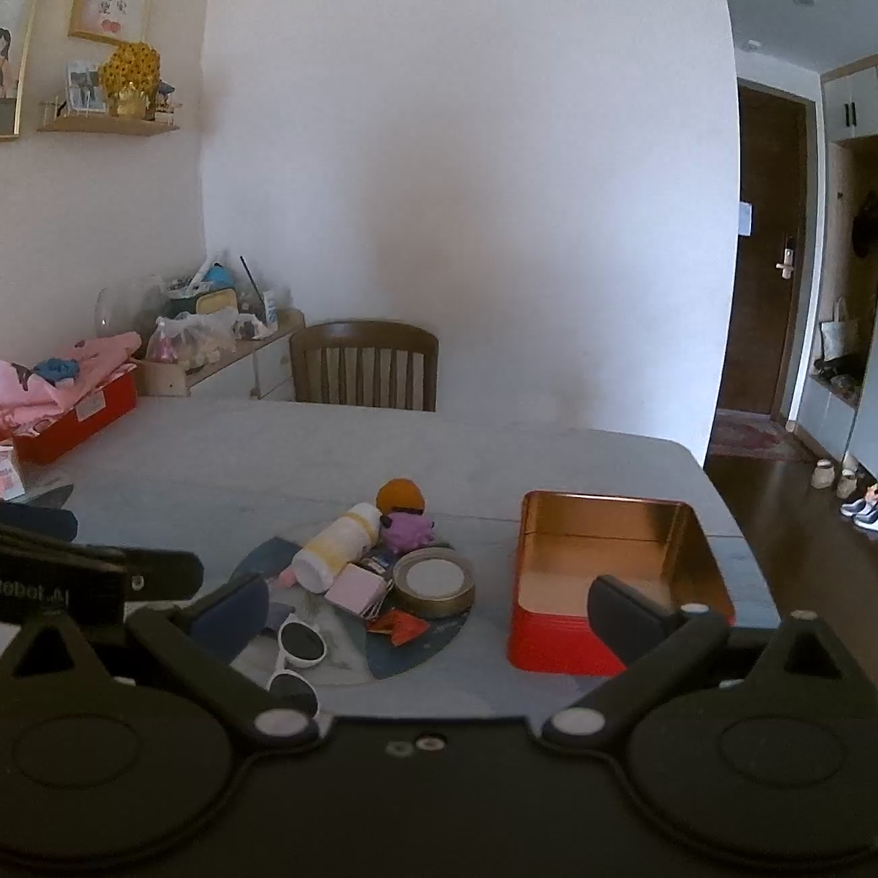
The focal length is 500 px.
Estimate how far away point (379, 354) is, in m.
1.429
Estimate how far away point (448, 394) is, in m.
1.496
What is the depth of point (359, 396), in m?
1.495
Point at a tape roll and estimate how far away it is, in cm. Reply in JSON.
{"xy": [433, 580], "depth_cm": 44.7}
